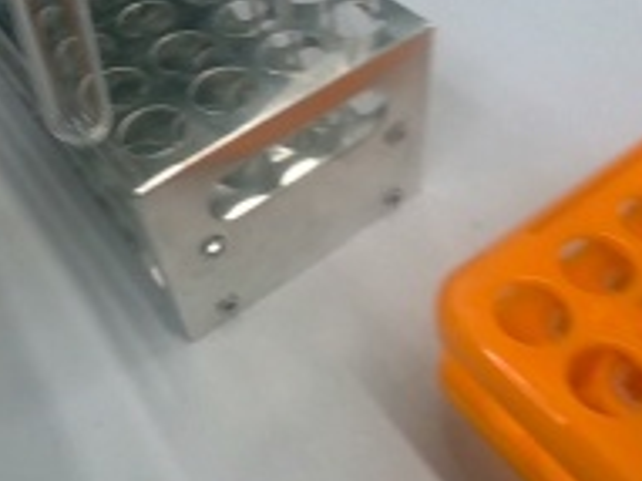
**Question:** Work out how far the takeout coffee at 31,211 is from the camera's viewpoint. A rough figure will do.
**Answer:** I can't see the takeout coffee here.

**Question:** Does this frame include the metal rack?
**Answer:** yes

